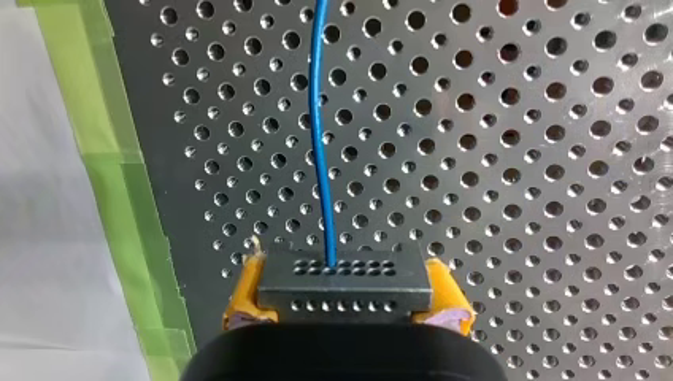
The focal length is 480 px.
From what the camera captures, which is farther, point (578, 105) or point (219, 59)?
point (219, 59)

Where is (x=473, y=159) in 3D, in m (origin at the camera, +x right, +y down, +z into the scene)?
(0.069, -0.023, 0.243)

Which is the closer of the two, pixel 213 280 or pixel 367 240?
pixel 367 240

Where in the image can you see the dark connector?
(345, 280)

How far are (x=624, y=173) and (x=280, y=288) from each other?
19.9 centimetres

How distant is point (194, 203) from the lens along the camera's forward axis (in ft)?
0.929

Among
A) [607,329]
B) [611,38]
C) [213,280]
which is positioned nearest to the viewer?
[611,38]

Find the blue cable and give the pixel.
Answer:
[319,119]

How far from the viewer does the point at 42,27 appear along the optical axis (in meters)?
0.254

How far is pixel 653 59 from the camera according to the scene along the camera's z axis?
21.0cm

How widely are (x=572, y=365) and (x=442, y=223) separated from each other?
12.1 cm

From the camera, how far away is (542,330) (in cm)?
27.8

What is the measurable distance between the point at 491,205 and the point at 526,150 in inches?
1.32

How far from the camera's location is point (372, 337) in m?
0.081

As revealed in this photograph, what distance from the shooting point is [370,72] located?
0.234 m

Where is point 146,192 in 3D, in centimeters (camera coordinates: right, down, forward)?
(-11.4, -0.7, 28.5)

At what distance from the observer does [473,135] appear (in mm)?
238

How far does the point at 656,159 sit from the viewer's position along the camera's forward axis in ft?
0.745

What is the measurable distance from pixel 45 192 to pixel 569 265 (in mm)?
315
